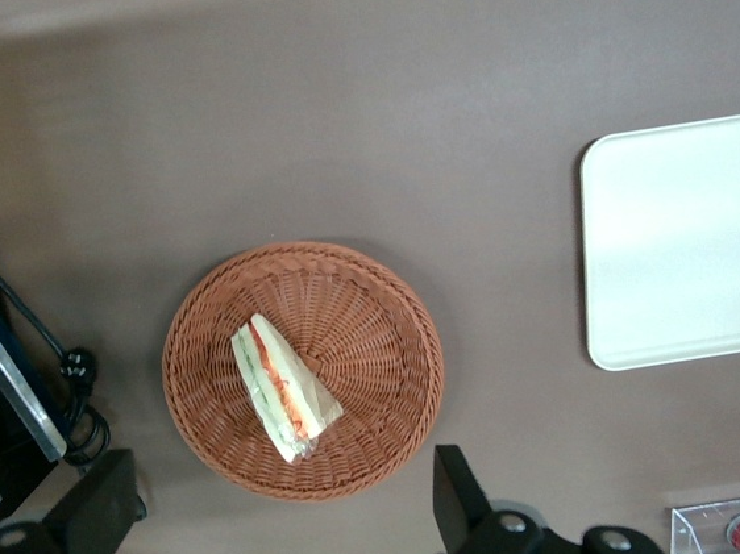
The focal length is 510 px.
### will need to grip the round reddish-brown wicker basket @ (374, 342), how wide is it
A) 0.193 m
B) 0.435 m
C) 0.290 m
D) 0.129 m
C

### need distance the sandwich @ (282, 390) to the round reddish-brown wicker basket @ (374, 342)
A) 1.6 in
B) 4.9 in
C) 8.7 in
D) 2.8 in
B

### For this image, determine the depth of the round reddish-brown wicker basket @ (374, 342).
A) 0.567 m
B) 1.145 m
A

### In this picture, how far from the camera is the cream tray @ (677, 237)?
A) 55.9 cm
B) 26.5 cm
A

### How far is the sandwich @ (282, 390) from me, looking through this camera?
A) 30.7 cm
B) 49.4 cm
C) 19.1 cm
B

